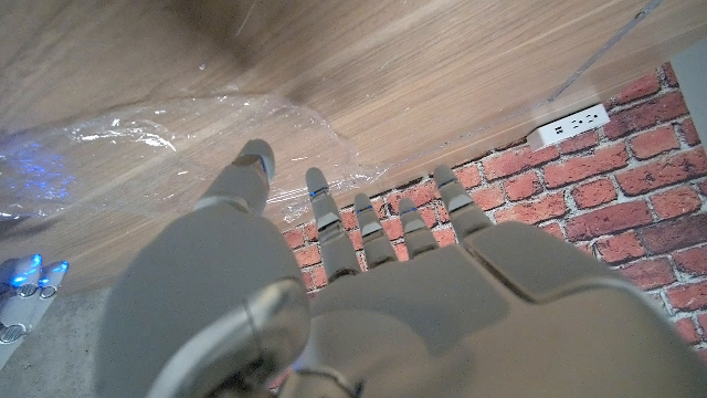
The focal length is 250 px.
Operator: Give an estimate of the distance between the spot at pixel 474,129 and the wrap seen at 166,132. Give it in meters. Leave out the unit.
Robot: 0.459
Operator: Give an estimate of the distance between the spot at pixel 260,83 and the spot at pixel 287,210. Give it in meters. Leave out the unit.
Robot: 0.417
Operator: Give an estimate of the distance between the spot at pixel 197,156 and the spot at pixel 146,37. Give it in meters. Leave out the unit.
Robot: 0.126
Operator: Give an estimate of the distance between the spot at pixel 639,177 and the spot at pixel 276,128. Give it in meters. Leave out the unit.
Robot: 0.879
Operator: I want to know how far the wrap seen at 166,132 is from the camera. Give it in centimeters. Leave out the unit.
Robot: 18.4
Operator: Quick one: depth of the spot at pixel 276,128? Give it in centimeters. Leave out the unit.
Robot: 23.2
